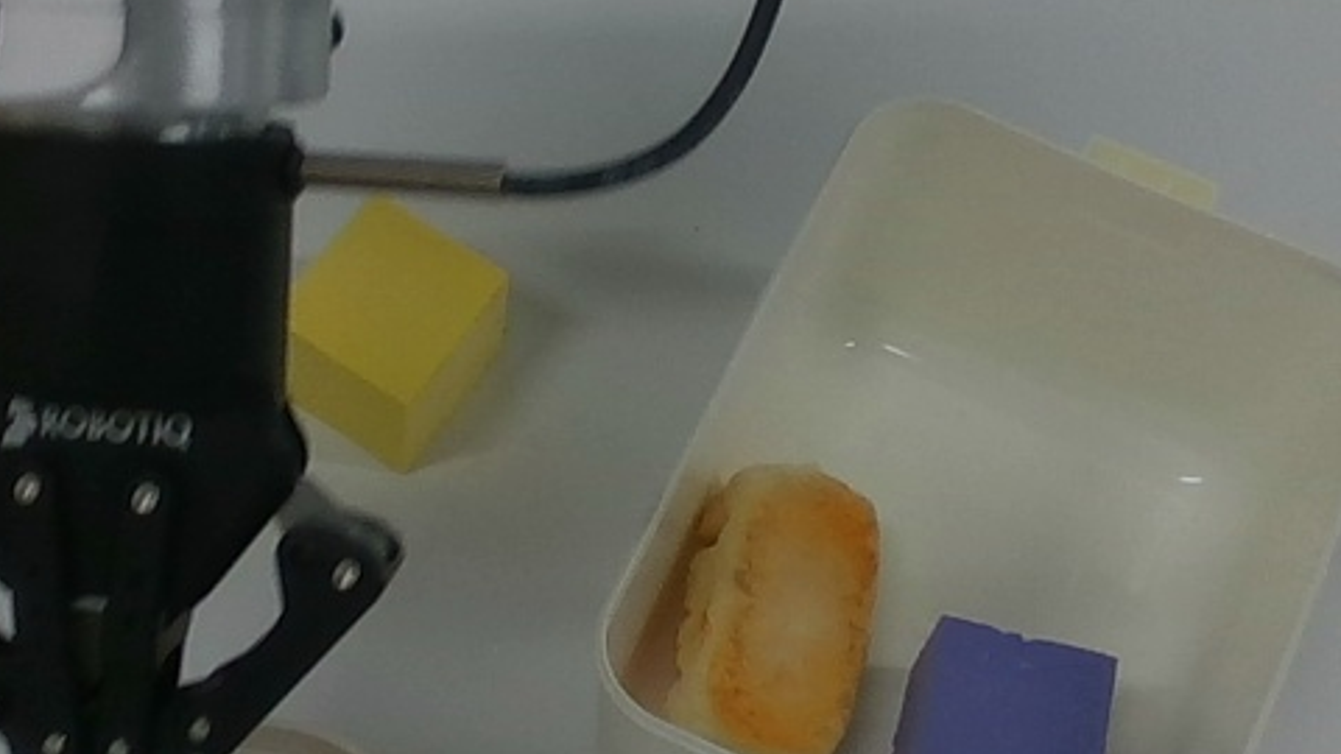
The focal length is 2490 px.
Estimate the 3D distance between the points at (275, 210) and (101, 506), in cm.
7.3
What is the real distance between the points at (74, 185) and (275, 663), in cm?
11.0
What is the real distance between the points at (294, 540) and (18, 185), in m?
0.10
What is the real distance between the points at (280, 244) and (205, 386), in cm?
3.5
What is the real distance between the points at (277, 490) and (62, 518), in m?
0.05
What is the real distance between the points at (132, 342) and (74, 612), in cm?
7.2
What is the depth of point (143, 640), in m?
0.52
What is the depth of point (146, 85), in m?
0.47
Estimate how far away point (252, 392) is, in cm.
51.3
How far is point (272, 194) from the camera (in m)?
0.50
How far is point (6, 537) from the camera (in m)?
0.52
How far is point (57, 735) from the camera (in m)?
0.53
